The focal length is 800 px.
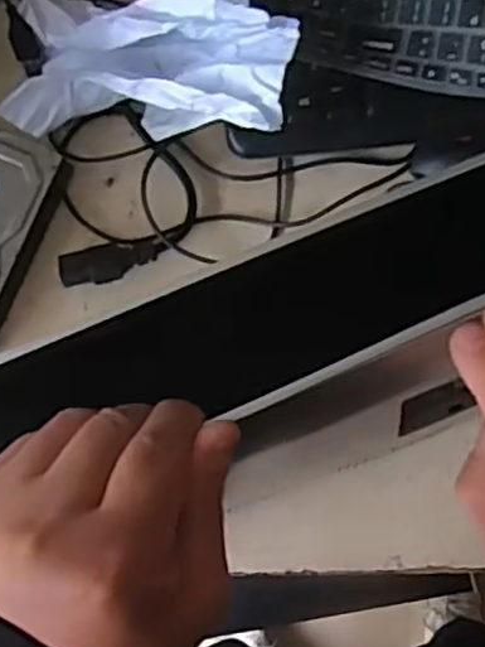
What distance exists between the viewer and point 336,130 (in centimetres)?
48.5

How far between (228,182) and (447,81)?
0.476ft

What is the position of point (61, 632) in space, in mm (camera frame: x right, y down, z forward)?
(-53, 90, 230)

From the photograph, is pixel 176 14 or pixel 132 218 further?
pixel 132 218

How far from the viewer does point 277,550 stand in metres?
0.486

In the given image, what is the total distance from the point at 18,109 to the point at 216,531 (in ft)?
1.084

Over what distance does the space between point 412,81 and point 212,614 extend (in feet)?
1.093

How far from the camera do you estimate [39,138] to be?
0.511m

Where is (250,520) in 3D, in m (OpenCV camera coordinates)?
(0.005, 0.123, 0.494)

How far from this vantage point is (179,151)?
1.712 feet

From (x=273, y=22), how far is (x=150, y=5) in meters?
0.067

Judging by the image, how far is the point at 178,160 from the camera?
0.521 meters

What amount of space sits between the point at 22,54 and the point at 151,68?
0.086 meters

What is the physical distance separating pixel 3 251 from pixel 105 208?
69 mm

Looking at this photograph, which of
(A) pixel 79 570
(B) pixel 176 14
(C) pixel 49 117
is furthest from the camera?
(C) pixel 49 117

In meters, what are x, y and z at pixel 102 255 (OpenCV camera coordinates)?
(-0.087, -0.042, 0.512)

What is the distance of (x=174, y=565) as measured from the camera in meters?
0.244

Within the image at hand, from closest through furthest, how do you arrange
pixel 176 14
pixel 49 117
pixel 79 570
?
1. pixel 79 570
2. pixel 176 14
3. pixel 49 117

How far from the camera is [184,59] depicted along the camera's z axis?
0.510 meters

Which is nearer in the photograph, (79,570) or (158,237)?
(79,570)

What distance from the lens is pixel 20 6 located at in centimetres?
51.3

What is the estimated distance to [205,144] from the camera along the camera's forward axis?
52.5 cm

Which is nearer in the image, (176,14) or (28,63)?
(176,14)
